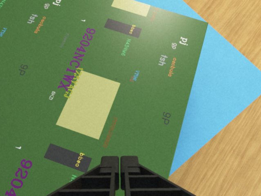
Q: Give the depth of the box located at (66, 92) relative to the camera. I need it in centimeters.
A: The camera is 21.9 cm from the box located at (66, 92).
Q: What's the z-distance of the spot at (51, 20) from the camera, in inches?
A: Its depth is about 9.8 in.
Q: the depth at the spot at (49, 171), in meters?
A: 0.193 m or so.
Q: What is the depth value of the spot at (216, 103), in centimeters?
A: Maybe 30.9 cm.
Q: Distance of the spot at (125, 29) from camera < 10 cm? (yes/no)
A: No
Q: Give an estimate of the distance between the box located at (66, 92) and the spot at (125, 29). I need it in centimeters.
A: About 8.7 cm.
